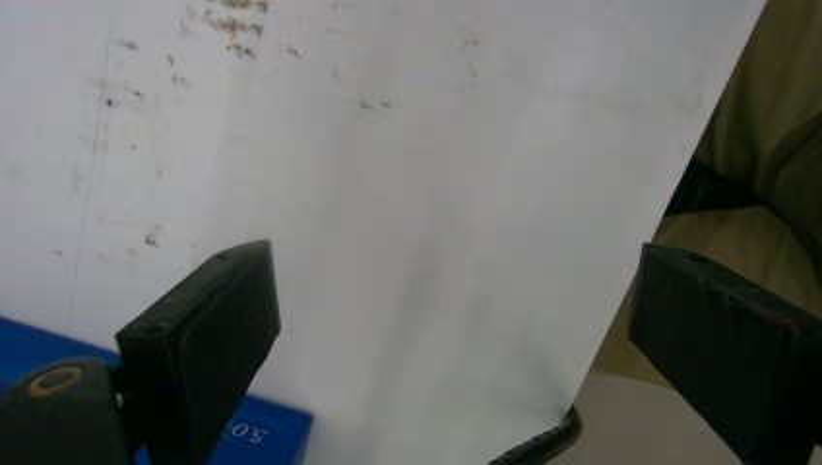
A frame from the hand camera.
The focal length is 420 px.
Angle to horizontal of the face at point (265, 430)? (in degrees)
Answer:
89°.
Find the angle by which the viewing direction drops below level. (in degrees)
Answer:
77°.
